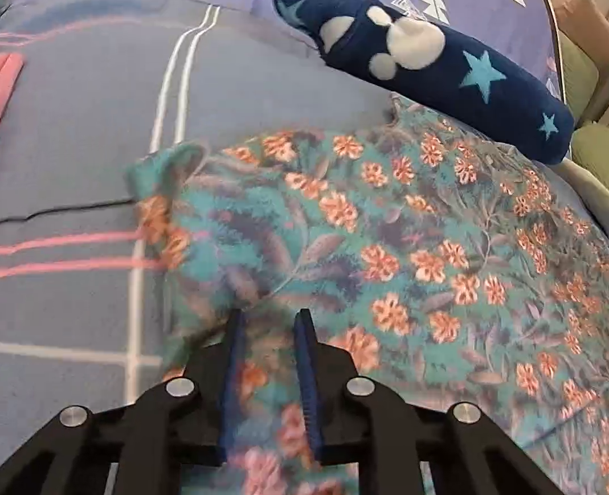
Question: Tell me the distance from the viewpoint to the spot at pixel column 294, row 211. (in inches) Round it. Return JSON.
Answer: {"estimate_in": 6}

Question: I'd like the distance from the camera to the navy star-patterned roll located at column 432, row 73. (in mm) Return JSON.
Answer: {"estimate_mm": 305}

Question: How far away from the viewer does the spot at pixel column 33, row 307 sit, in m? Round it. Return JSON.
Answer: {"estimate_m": 0.11}

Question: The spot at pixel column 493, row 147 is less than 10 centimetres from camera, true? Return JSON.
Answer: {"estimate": false}

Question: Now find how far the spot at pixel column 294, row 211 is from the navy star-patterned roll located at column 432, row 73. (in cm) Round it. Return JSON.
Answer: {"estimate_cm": 27}

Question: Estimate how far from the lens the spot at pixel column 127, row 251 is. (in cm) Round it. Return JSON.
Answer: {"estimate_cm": 13}

